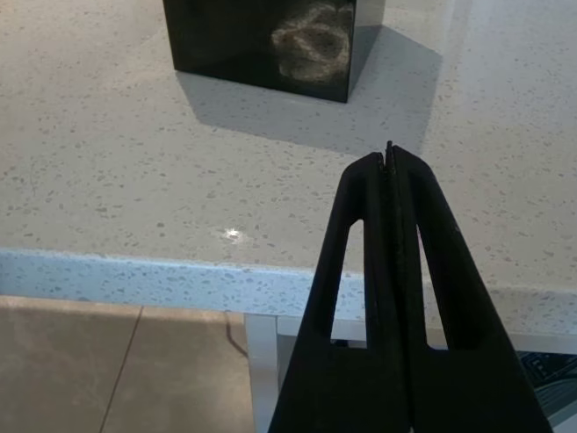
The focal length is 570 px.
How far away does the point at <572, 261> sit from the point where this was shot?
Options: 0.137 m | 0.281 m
0.281 m

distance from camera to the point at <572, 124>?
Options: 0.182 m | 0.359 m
0.359 m

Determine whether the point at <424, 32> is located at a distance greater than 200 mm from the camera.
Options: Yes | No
Yes

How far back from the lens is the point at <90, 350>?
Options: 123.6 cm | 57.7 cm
123.6 cm

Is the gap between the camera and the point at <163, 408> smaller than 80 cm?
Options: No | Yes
No

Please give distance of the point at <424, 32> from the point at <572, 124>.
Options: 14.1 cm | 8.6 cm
14.1 cm

